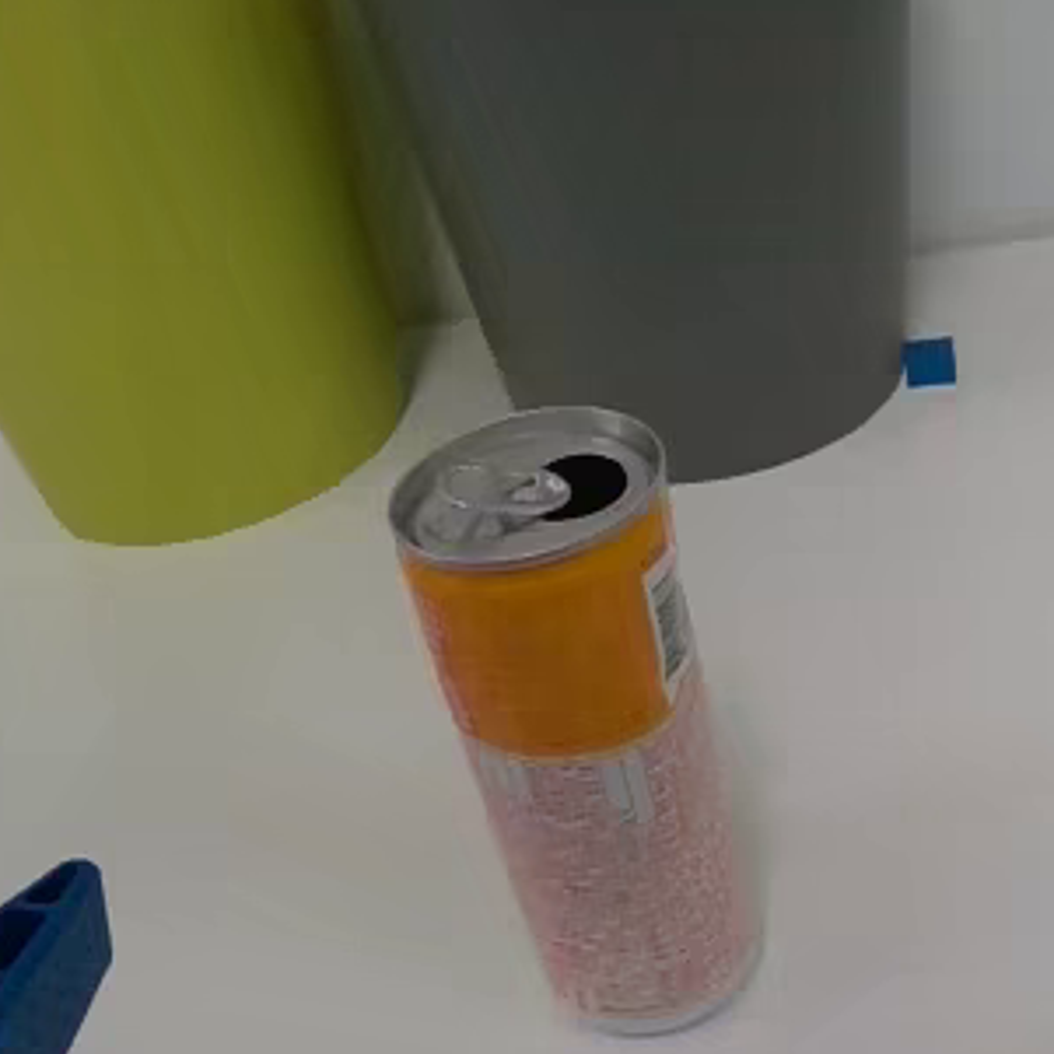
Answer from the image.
Question: How long is the can at 579,712, as best you can tell?
Answer: 13.7 centimeters

Question: What's the length of the vector from the light green bin at 110,194 to the gray bin at 695,85?
Answer: 19.5 centimeters

Question: What's the can at 579,712's width?
Answer: 4.8 centimeters

